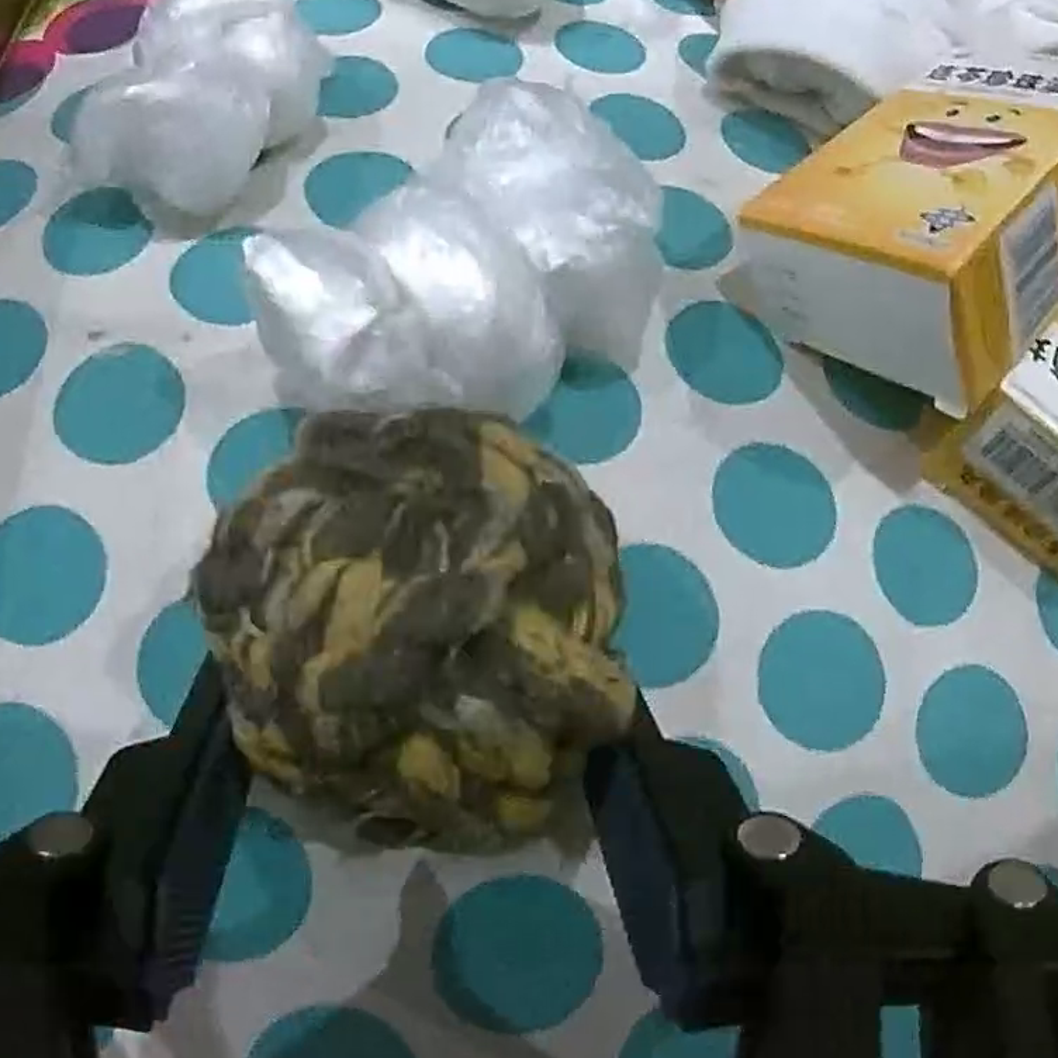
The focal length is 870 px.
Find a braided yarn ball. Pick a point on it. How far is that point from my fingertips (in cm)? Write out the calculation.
Where the fingertips would meet: pixel (411, 662), depth ≈ 13.1 cm
Braided yarn ball: pixel (414, 674), depth ≈ 7.9 cm
Ahead = object depth - fingertip depth = 7.9 - 13.1 = -5.2 cm
Right of the fingertips ≈ 0.0 cm
Down from the fingertips ≈ -1.2 cm
Distance = √(ahead² + right² + down²) = √((-5.2)² + 0.0² + (-1.2)²) = 5.3 cm
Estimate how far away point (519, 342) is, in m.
0.127
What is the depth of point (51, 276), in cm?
16.3
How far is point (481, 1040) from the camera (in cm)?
10.1
